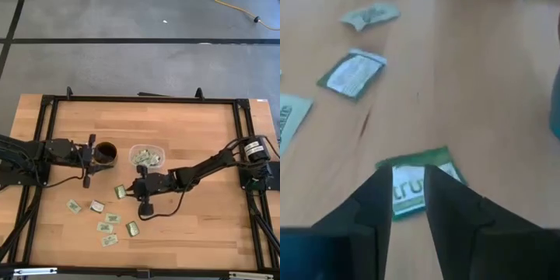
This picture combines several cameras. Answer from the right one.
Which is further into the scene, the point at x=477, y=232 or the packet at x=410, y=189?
the packet at x=410, y=189

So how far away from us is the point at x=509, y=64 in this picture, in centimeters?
around 25.2 cm

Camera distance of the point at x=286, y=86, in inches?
around 7.5 in

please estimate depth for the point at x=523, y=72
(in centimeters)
around 24.7 cm

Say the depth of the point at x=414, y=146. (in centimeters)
around 17.7 cm

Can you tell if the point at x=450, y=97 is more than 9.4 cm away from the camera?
yes

